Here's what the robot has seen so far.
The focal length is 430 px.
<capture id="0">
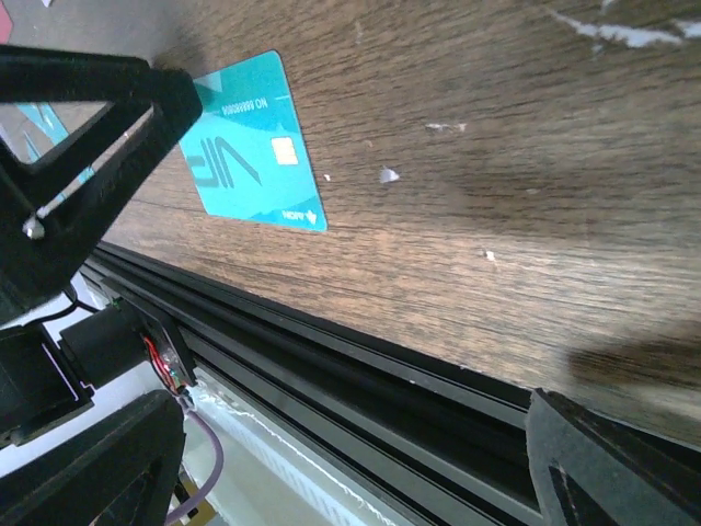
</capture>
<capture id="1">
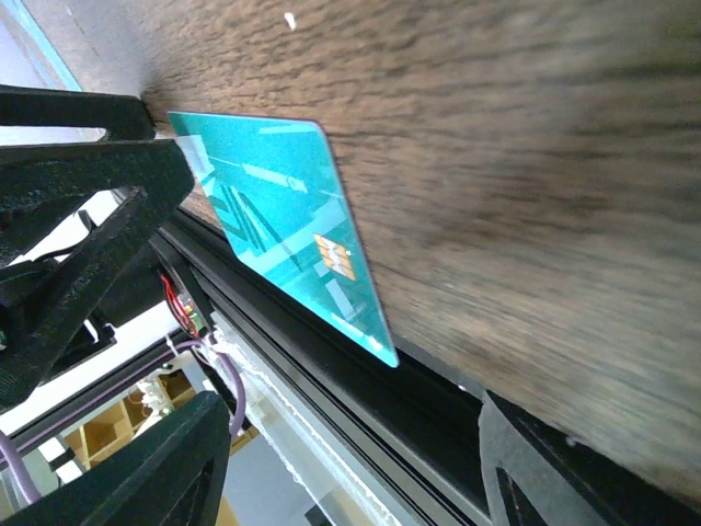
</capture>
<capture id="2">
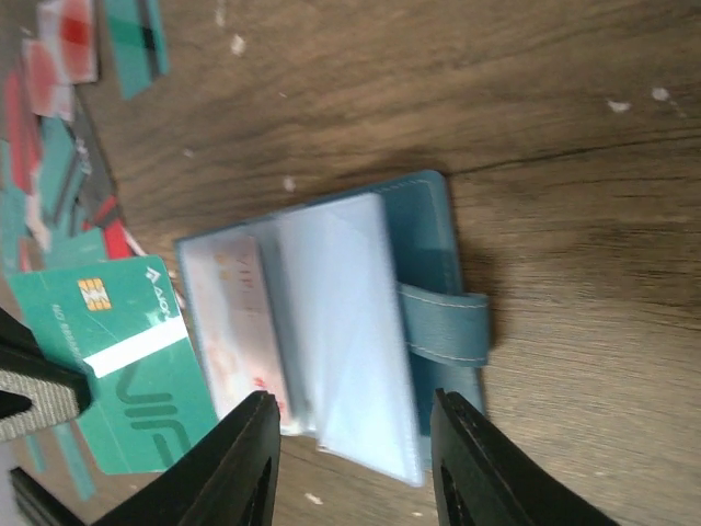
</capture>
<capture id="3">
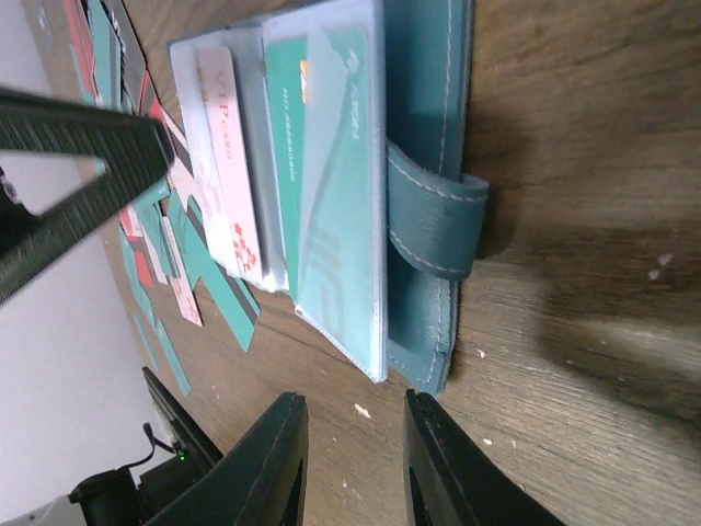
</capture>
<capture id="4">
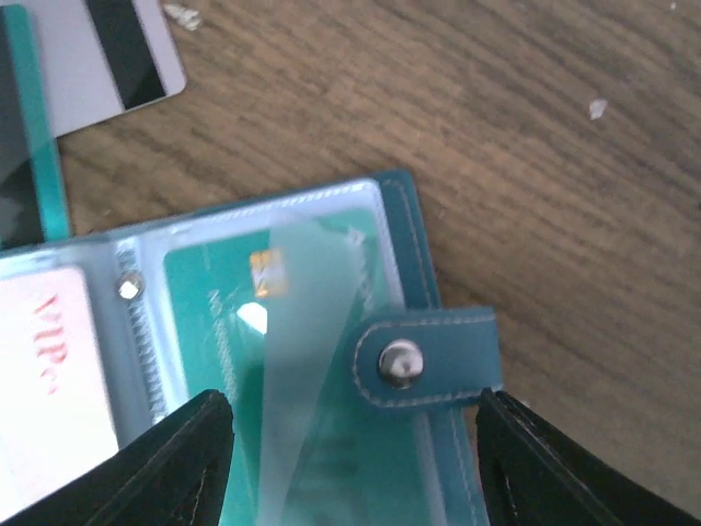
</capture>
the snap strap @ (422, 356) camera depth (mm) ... 90
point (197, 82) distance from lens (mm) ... 116
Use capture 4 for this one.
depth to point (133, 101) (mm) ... 114
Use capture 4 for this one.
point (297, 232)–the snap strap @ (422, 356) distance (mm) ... 39
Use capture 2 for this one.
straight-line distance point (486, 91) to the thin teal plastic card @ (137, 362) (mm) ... 143
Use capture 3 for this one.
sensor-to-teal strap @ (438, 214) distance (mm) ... 87
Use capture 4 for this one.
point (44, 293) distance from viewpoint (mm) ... 100
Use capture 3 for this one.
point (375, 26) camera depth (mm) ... 83
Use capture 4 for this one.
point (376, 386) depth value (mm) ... 88
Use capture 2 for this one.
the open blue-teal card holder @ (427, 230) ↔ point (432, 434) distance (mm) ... 64
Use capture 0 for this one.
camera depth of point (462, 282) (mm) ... 106
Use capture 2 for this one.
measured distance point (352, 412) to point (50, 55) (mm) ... 336
